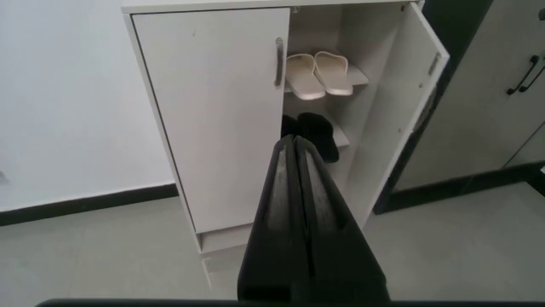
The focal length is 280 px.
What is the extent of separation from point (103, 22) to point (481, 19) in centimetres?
83.2

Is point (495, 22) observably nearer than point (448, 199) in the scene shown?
Yes

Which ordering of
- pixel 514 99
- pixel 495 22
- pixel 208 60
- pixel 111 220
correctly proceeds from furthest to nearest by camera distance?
pixel 111 220, pixel 514 99, pixel 495 22, pixel 208 60

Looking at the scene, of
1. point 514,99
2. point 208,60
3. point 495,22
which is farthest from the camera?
point 514,99

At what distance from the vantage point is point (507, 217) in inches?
44.03

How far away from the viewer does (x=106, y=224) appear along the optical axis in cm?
99.0

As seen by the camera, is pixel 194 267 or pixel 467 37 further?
pixel 194 267

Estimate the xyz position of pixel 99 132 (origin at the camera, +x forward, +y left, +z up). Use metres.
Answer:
(0.833, 0.514, 0.070)

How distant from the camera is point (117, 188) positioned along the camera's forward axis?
1.00 m

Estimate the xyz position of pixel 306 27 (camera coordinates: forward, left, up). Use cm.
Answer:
(78.0, -9.7, 35.6)

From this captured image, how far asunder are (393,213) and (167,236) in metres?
0.85

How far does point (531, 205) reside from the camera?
115.9cm

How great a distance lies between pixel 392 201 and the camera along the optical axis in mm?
1016

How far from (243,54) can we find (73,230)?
35.94 inches

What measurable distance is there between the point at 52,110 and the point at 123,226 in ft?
1.46

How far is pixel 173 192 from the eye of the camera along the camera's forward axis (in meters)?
1.06

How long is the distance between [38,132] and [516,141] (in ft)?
5.04

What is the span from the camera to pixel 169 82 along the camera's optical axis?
0.48 meters

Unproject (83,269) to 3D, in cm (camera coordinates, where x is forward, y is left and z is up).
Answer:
(88.8, 59.8, -35.9)

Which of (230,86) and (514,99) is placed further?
(514,99)

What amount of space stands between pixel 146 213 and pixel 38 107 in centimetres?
47.2

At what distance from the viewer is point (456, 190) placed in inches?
44.54

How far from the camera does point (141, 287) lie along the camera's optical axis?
859 mm
